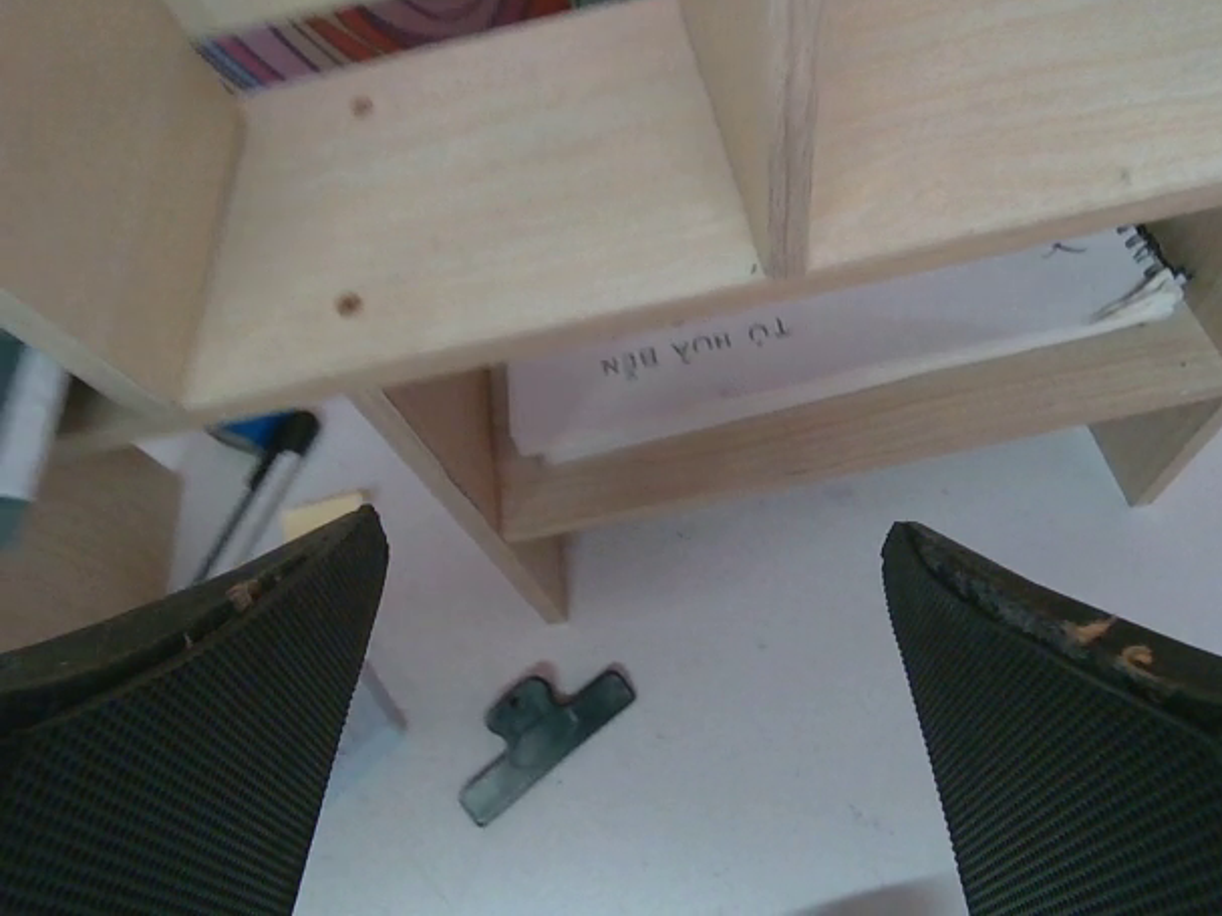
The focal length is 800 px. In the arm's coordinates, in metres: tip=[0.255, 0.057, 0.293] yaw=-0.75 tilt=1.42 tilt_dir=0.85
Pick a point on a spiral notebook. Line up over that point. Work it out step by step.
Spiral notebook: pixel (600, 397)
Where the gripper would land: (738, 771)
Gap right in the image ~ -0.044 m
Gap up in the image ~ 0.134 m
Image right, in the arm's axes = (cos(yaw), sin(yaw)) = (cos(-0.75), sin(-0.75)) = (0.732, -0.682)
Image up, in the arm's axes = (-sin(yaw), cos(yaw)) = (0.682, 0.732)
Move = gap right * image right + gap up * image up = -0.044 * (0.732, -0.682) + 0.134 * (0.682, 0.732) = (0.059, 0.128) m
Goal = tip + move = (0.255, 0.057) + (0.059, 0.128) = (0.314, 0.185) m
Length of the move = sqrt(0.059**2 + 0.128**2) = 0.141 m
Lined up before moving (within 0.02 m)? 0.141 >= 0.02, so no
